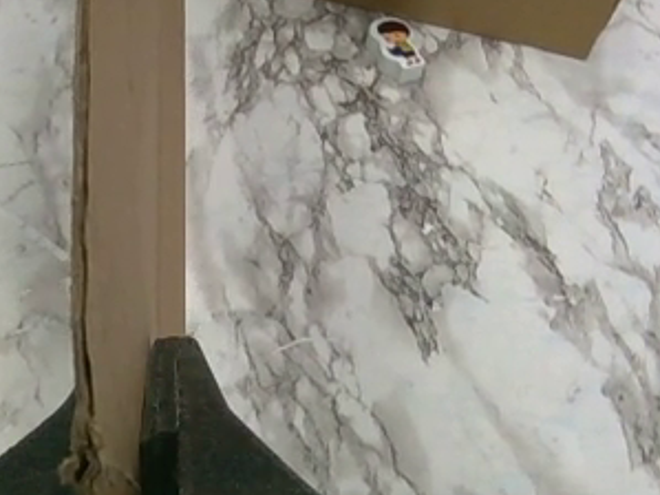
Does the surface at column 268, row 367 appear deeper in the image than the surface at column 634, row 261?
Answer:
no
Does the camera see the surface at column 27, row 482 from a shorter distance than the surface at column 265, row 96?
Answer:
yes
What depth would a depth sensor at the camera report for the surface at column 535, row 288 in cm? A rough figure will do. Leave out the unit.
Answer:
55
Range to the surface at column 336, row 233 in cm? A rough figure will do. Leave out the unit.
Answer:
55
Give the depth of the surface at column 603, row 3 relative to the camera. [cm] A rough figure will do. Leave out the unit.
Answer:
63
